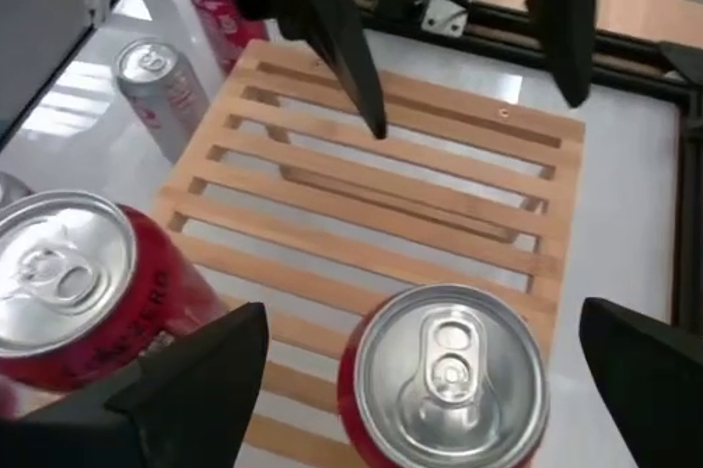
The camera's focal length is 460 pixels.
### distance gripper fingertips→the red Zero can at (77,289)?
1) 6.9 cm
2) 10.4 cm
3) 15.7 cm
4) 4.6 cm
2

